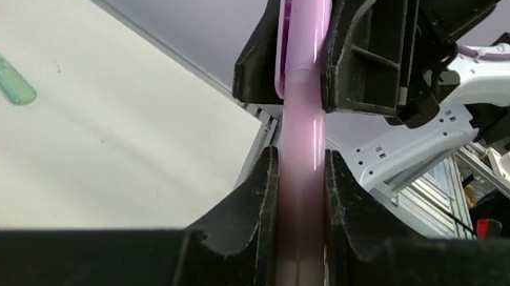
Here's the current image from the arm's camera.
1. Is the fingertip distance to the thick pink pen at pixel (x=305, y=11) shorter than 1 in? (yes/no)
No.
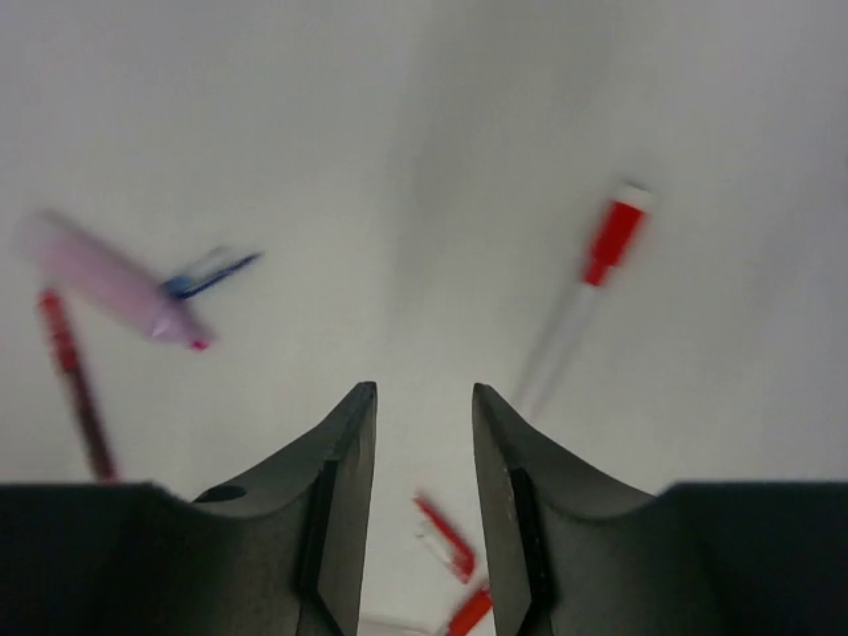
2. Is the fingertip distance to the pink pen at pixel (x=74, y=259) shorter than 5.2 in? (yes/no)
No.
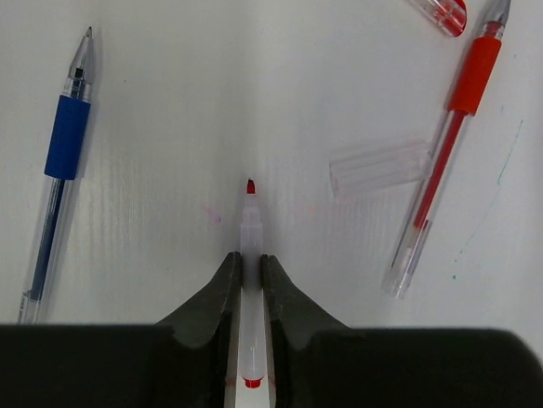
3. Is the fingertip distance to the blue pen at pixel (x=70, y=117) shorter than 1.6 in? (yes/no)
No.
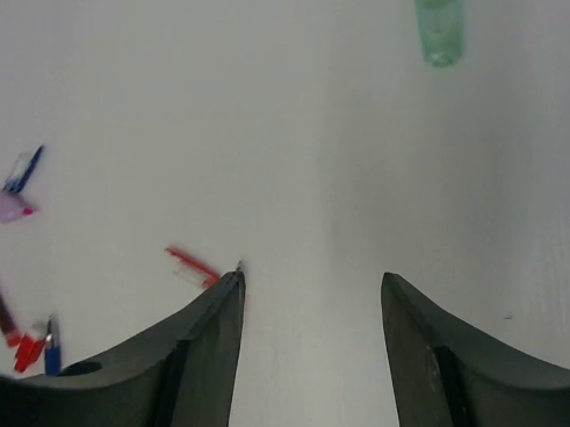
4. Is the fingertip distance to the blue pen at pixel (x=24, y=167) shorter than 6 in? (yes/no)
No.
